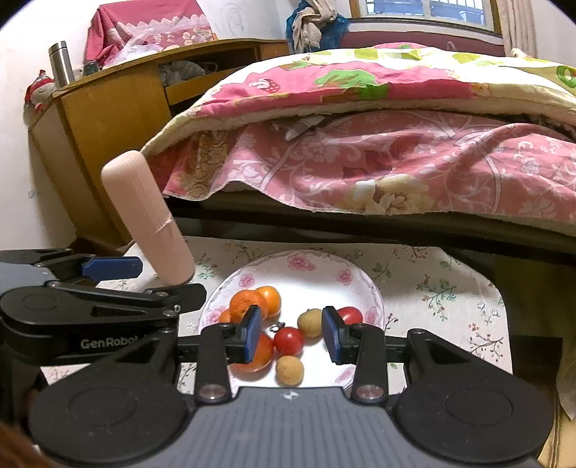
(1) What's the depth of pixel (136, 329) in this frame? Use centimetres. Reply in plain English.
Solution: The distance from the camera to pixel (136, 329) is 9.8 centimetres.
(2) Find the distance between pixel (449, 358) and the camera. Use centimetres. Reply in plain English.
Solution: Pixel (449, 358) is at a depth of 6.9 centimetres.
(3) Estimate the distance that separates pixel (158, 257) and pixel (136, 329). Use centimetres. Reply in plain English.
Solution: The real-world distance between pixel (158, 257) and pixel (136, 329) is approximately 23.9 centimetres.
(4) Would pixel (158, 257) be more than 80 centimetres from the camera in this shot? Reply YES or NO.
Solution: NO
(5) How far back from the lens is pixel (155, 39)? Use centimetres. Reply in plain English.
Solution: Seen from the camera, pixel (155, 39) lies at a depth of 84.1 centimetres.
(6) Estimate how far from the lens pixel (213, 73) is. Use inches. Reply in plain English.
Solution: The distance between the lens and pixel (213, 73) is 32.2 inches.
